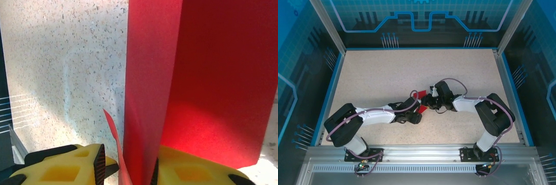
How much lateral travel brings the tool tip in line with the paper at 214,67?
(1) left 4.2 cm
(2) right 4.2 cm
(2) right 4.2 cm

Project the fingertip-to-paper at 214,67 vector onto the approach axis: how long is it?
2.0 cm

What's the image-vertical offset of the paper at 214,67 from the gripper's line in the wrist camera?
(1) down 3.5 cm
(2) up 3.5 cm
(2) up 3.5 cm

